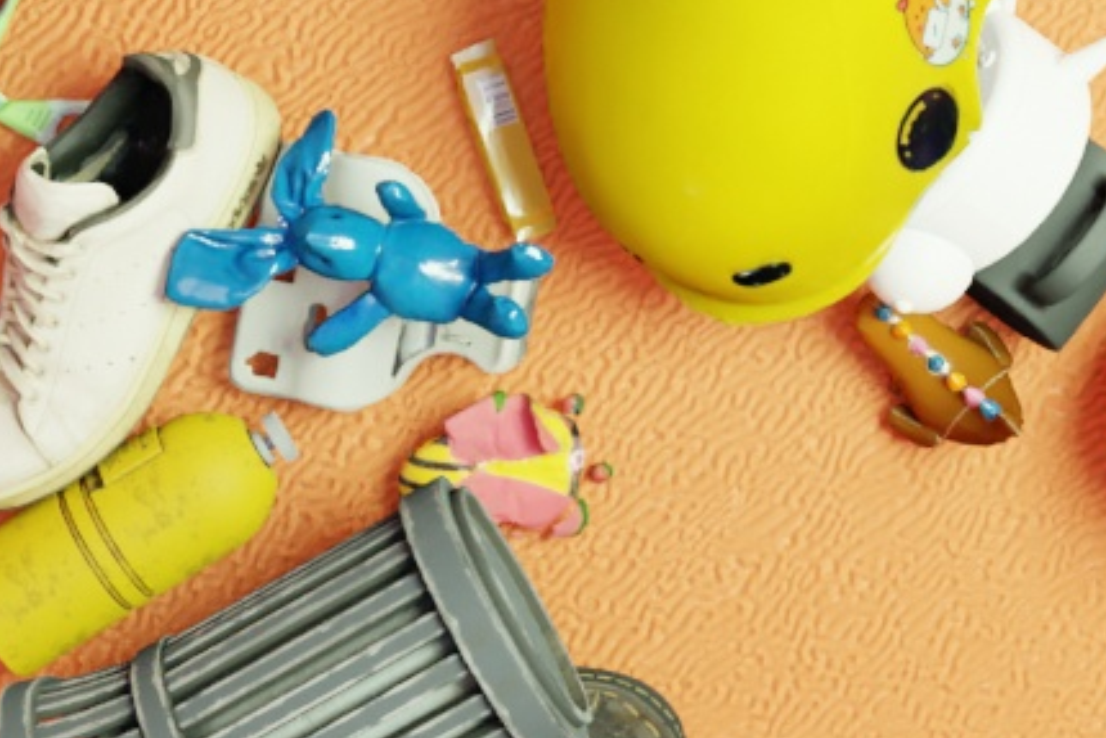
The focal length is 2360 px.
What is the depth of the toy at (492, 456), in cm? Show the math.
Edges: (399, 471), (610, 469)
Actual size ≈ 10.3 cm
Apparent size = √((610 - 399)² + (471 - 469)²) = 211 px
Depth = focal length × actual size / apparent size = 2360 × 10.3 / 211 = 115.2 cm
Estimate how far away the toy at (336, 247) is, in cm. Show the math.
Edges: (274, 174), (525, 336)
Actual size ≈ 13.8 cm
Apparent size = √((525 - 274)² + (336 - 174)²) = 299 px
Depth = focal length × actual size / apparent size = 2360 × 13.8 / 299 = 108.9 cm
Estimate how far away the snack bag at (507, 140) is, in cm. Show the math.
Edges: (470, 44), (539, 241)
Actual size ≈ 10.3 cm
Apparent size = √((539 - 470)² + (241 - 44)²) = 209 px
Depth = focal length × actual size / apparent size = 2360 × 10.3 / 209 = 116.3 cm
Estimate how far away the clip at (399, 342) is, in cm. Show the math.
Edges: (231, 338), (525, 338)
Actual size ≈ 14.3 cm
Apparent size = 525 - 231 = 294 px
Depth = focal length × actual size / apparent size = 2360 × 14.3 / 294 = 114.8 cm
